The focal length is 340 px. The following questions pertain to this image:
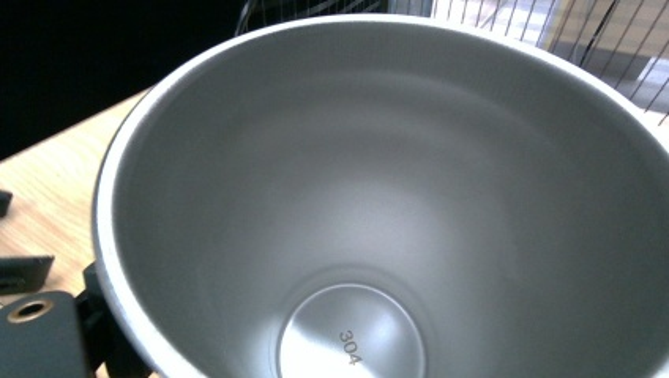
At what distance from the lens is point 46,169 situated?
32.2 cm

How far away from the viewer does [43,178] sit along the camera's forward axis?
31.2 cm

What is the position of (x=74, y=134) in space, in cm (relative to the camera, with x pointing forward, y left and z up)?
(36.1, 27.4, 5.7)

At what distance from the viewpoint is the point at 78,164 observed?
1.064 feet

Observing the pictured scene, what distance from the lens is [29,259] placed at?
21.4 centimetres

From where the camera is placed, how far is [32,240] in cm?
26.2

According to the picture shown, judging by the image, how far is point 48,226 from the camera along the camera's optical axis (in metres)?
0.271

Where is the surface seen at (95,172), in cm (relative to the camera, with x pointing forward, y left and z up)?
(31.5, 22.1, 1.5)

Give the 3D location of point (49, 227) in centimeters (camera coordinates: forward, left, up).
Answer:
(27.0, 22.6, -3.1)

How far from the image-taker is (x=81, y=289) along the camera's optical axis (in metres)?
0.230

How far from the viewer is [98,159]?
329mm

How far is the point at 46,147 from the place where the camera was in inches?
13.63
